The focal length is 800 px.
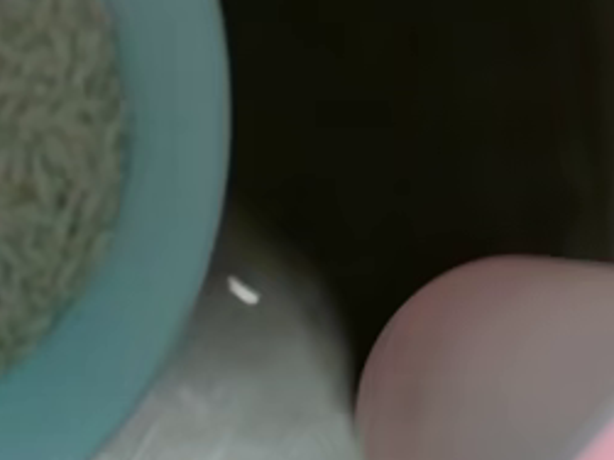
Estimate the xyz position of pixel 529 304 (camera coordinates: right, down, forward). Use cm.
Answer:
(3.1, 1.0, 10.6)

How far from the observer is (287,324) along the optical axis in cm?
14.8

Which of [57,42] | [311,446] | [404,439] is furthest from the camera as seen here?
[311,446]

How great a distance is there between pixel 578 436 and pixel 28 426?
2.84 inches

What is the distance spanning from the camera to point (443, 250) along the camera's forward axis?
151 mm

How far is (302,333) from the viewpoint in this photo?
0.487 ft

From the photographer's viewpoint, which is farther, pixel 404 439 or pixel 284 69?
pixel 284 69

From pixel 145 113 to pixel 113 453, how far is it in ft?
0.211

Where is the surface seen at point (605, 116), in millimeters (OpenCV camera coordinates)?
(59, -22, 152)

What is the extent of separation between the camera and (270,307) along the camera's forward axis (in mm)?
147

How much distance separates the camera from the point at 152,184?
113 millimetres

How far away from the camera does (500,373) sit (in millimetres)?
92

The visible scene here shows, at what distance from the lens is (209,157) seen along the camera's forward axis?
9.4 centimetres

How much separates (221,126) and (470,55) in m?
0.070

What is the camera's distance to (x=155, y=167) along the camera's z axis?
0.112m

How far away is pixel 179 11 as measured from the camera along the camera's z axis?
93 mm

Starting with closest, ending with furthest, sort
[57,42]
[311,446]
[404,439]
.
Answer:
[404,439]
[57,42]
[311,446]

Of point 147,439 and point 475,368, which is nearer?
point 475,368

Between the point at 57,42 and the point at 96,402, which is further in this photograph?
the point at 57,42

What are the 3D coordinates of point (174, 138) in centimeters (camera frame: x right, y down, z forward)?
(-1.6, -1.1, 10.3)

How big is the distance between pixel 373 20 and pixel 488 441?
0.085 metres

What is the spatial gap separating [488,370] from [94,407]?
49 millimetres
